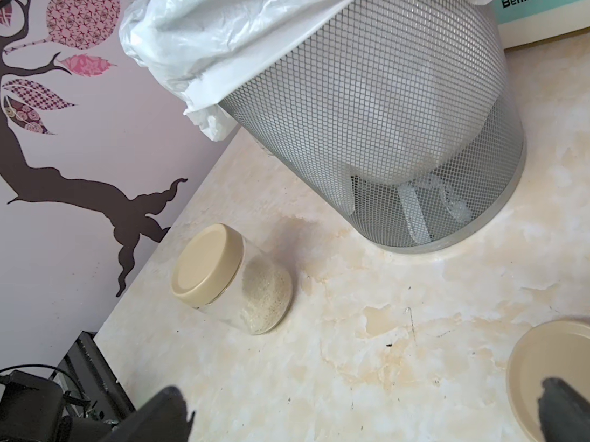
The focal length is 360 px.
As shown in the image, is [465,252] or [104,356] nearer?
[465,252]

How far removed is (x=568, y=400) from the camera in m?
0.08

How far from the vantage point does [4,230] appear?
0.70 m

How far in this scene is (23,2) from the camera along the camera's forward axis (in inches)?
26.10

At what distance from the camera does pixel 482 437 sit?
247 millimetres

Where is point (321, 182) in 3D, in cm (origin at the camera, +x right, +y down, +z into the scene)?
(2.6, -3.3, 31.7)

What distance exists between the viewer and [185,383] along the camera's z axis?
508 millimetres

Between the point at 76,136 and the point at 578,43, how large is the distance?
0.80 meters

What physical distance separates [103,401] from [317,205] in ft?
1.30

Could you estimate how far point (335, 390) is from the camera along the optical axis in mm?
349

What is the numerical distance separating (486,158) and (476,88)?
67 millimetres

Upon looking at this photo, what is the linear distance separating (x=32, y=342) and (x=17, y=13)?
519 millimetres

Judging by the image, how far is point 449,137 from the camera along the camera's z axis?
0.26 meters

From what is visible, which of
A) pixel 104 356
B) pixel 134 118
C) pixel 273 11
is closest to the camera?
pixel 273 11

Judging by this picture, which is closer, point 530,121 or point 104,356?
point 530,121

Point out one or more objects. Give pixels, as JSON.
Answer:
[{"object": "loose beige lid", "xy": [580, 385]}]

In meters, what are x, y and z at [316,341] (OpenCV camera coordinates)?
(0.026, 0.119, 0.396)

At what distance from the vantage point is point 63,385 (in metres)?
0.71
